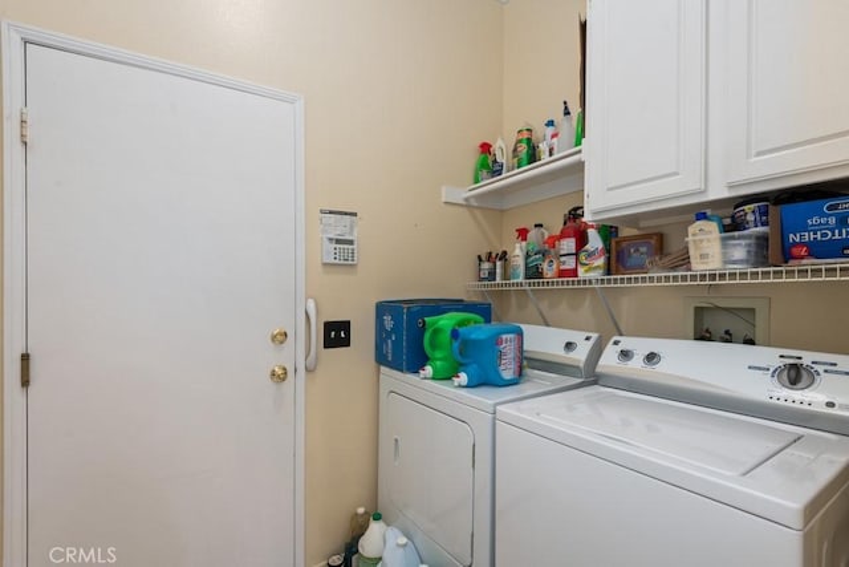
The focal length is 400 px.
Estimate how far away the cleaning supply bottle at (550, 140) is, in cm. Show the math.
Edge pixels: (552, 118), (547, 158)
Physical span ≈ 19.0 cm
Span in the image = √((552 - 547)² + (158 - 118)²) = 40 px
Depth = focal length × physical span / span in the image = 400 × 19.0 / 40 = 190.0 cm
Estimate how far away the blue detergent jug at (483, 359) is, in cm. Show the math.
Edge pixels: (453, 353), (523, 353)
Physical span ≈ 26.9 cm
Span in the image = 523 - 453 = 70 px
Depth = focal length × physical span / span in the image = 400 × 26.9 / 70 = 153.7 cm
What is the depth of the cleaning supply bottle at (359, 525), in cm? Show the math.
Edge pixels: (364, 506), (350, 540)
Physical span ≈ 17.8 cm
Span in the image = √((364 - 350)² + (540 - 506)²) = 37 px
Depth = focal length × physical span / span in the image = 400 × 17.8 / 37 = 192.4 cm
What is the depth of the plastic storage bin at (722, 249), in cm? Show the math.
Edge pixels: (688, 251), (768, 247)
Physical span ≈ 22.3 cm
Span in the image = √((768 - 688)² + (251 - 247)²) = 80 px
Depth = focal length × physical span / span in the image = 400 × 22.3 / 80 = 111.5 cm
